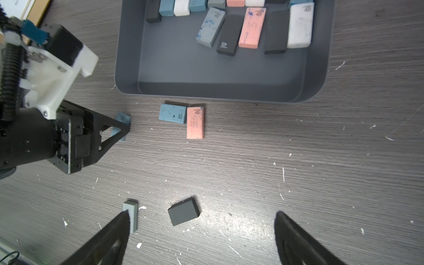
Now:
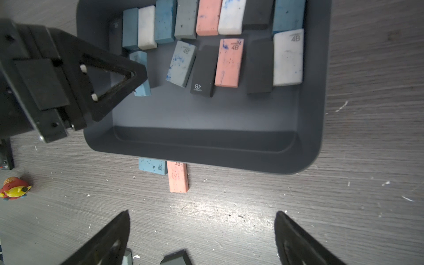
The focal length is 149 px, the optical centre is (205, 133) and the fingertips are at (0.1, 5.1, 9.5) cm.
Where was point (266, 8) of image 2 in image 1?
out of view
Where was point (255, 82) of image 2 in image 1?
[273, 41]
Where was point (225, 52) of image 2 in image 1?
[250, 17]
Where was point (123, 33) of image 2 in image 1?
[161, 0]
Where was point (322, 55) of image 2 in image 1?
[327, 23]
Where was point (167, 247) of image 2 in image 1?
[176, 195]
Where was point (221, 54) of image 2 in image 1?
[246, 18]
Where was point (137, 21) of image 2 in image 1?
out of view
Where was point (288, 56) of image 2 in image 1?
[301, 22]
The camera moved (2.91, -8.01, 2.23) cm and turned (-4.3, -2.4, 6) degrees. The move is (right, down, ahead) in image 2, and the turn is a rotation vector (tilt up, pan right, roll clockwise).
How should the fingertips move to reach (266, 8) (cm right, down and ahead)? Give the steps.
In image 1: out of view, so can't triangulate
Depth by eye ≈ 14.1 cm
Right of the camera ≈ 5.9 cm
Down from the camera ≈ -11.0 cm
Offset = (right, down, depth) - fingertips = (5.9, -11.0, 14.1) - (0.1, 5.1, 9.5) = (5.8, -16.1, 4.6) cm
If I closed now, would that point be between the fingertips? no
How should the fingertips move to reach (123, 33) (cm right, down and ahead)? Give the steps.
In image 1: (161, 0)
Lens distortion: small, but non-square pixels can throw off triangulation
Depth by eye ≈ 20.1 cm
Right of the camera ≈ -11.1 cm
Down from the camera ≈ -12.6 cm
Offset = (right, down, depth) - fingertips = (-11.1, -12.6, 20.1) - (0.1, 5.1, 9.5) = (-11.2, -17.7, 10.6) cm
If I closed now, would that point be between the fingertips? no
